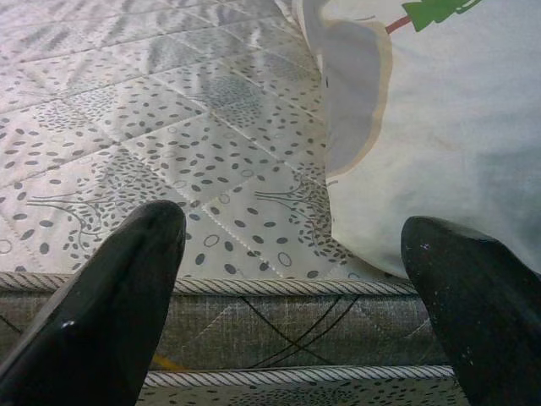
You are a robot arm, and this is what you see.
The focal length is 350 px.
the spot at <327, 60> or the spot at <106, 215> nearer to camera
spot at <106, 215>
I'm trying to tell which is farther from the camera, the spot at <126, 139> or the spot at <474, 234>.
spot at <126, 139>
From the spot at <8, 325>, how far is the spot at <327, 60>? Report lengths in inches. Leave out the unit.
11.4
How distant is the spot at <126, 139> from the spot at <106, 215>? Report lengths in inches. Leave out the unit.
3.5
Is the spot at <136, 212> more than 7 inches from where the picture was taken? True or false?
false
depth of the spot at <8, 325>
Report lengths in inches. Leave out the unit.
7.6
